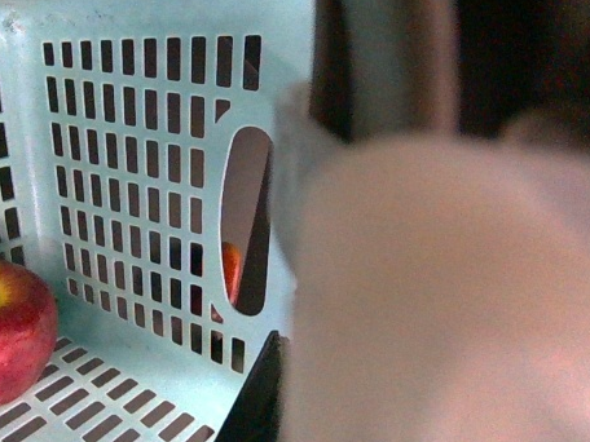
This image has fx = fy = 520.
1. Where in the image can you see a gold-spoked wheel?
gold-spoked wheel not visible
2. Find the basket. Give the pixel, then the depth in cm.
column 139, row 181, 27.8cm
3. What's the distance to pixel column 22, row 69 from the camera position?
~28.8cm
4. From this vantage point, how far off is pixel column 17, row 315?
~26.3cm
